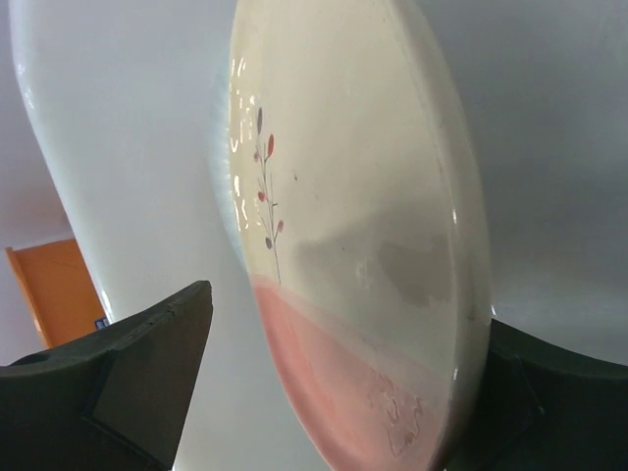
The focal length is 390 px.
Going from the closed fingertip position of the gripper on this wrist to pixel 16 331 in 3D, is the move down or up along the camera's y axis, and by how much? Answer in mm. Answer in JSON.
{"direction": "down", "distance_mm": 181}

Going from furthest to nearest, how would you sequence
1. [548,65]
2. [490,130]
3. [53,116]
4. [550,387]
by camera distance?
1. [53,116]
2. [490,130]
3. [548,65]
4. [550,387]

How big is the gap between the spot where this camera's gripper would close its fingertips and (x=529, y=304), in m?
0.100

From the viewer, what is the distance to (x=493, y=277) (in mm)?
179

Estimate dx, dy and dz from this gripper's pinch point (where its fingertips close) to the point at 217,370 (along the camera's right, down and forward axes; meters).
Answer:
(-0.067, 0.074, 0.124)

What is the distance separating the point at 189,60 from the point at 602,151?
236mm

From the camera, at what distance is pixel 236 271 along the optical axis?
287 mm

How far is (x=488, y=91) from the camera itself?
0.157 metres

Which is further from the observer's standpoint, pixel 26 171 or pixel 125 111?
pixel 26 171

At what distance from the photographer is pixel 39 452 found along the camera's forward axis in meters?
0.061

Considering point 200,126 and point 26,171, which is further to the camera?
point 26,171

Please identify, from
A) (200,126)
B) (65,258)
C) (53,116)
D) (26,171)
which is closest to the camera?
(53,116)

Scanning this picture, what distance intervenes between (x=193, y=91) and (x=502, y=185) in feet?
0.701

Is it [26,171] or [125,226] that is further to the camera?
[26,171]

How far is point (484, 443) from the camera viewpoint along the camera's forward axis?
0.281 feet

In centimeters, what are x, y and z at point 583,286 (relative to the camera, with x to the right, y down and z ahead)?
(10.7, 1.8, 15.2)

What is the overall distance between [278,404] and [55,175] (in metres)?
0.219

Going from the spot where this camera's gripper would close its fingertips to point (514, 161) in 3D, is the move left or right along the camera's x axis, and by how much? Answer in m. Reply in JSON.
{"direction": "right", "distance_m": 0.084}

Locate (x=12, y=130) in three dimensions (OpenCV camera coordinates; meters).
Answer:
(-0.340, -0.123, 0.429)

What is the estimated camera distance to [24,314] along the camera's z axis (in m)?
0.847

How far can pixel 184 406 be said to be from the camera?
0.120 metres

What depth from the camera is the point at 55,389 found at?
0.061 m

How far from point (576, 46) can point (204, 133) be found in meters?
0.227

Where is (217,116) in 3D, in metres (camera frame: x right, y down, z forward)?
(-0.070, -0.090, 0.279)

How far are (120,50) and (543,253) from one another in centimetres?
25.5

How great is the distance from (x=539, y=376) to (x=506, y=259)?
119mm

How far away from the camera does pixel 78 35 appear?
213 millimetres
